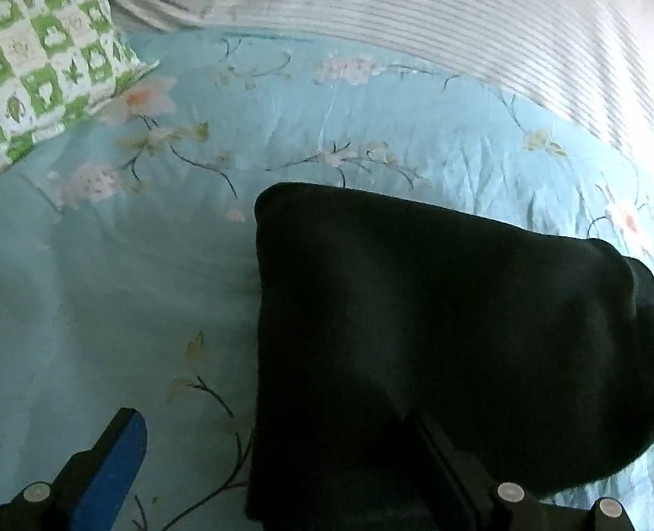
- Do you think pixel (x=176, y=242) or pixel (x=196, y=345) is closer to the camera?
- The nearer to the camera, of pixel (x=176, y=242) and pixel (x=196, y=345), is pixel (x=196, y=345).
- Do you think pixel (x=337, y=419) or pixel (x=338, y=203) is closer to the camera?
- The nearer to the camera, of pixel (x=337, y=419) and pixel (x=338, y=203), is pixel (x=337, y=419).
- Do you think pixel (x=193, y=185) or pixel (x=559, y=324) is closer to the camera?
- The nearer to the camera, of pixel (x=193, y=185) and pixel (x=559, y=324), is pixel (x=559, y=324).
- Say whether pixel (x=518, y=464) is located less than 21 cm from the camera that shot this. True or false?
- True.
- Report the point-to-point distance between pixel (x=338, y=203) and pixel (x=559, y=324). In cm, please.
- Between pixel (x=338, y=203) and pixel (x=559, y=324), the distance is 11.9 cm.
